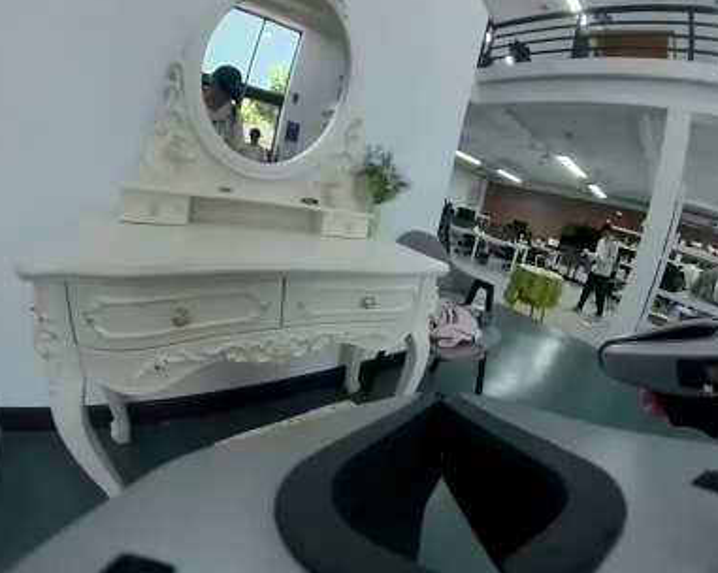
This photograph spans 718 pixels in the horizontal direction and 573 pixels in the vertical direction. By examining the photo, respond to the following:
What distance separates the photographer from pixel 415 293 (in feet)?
2.956

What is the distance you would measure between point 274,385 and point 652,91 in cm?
360.7

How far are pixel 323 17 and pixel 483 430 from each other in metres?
1.271

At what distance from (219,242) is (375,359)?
1014 mm

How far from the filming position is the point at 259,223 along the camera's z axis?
0.963m

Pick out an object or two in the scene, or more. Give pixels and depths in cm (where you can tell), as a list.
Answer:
- stool (281, 423)
- dressing table (234, 310): 63.0 cm

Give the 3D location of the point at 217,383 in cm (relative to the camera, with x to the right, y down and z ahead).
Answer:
(-62.2, 42.1, 122.9)

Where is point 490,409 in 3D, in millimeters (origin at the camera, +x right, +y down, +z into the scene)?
(43, 44, 88)

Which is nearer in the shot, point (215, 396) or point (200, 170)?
point (200, 170)

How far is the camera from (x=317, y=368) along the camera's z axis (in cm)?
149.4

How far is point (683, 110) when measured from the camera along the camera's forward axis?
1079mm

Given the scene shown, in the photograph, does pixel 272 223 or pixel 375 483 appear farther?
pixel 272 223

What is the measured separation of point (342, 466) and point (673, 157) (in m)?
2.924

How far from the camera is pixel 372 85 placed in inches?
38.92

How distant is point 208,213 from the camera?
868 millimetres

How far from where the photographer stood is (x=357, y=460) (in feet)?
0.236

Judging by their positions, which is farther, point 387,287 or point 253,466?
point 387,287

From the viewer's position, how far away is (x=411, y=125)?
1.155 m
